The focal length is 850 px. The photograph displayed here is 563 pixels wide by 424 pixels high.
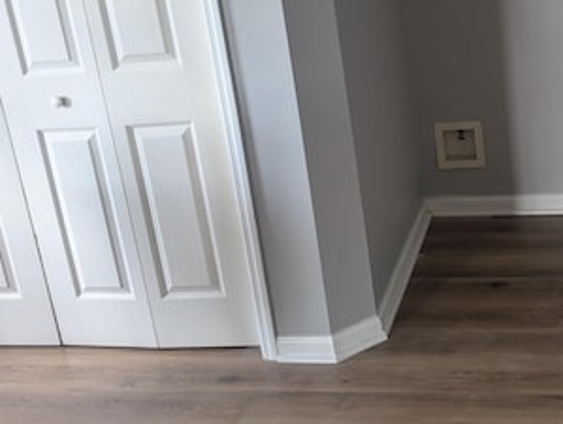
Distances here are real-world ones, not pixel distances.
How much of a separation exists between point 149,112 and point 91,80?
8.1 inches

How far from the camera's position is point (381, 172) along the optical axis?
2.89 metres

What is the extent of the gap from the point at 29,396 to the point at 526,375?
1540 mm

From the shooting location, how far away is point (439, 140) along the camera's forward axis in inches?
138

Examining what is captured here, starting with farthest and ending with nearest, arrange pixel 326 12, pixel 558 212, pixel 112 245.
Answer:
pixel 558 212, pixel 112 245, pixel 326 12

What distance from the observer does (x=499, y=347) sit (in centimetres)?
260

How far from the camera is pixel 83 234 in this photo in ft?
9.52

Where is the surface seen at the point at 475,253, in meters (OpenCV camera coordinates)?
(0.74, 0.16, 3.22)

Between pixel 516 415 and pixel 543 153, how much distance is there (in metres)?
1.41

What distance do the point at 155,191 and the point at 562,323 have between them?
1.35 m

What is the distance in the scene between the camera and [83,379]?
9.48 feet

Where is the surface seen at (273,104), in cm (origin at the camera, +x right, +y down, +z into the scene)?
(-2, -31, 247)

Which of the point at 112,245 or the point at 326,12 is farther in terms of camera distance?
the point at 112,245

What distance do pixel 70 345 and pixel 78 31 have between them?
111cm

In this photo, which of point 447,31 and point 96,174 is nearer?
point 96,174

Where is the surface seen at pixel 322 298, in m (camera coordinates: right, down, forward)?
(0.13, 0.26, 2.66)

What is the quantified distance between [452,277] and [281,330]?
2.32 feet

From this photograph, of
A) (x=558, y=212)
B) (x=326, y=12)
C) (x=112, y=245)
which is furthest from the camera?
(x=558, y=212)

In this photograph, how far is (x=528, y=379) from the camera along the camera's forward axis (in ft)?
7.96

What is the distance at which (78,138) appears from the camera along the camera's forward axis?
109 inches

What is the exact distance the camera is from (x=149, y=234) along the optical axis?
2.82 m

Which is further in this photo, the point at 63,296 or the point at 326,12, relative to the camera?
the point at 63,296

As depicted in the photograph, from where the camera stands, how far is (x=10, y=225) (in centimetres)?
298
